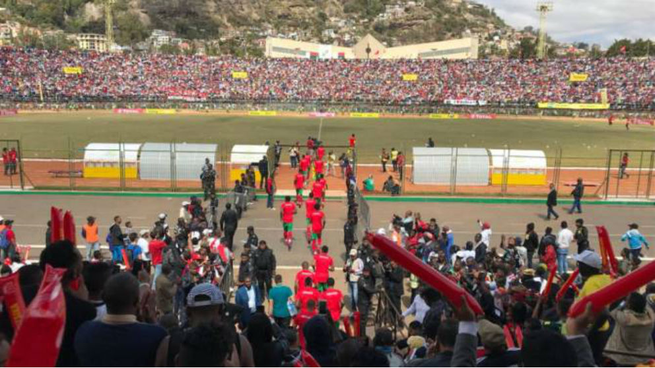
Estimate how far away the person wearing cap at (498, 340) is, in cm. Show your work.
Edges: (484, 318), (484, 367)
True size ≈ 32.7 cm
Size in the image = 367 - 318 = 49 px
Focal length ≈ 550 px
Distance = focal length × true size / size in the image = 550 × 32.7 / 49 = 367.0 cm
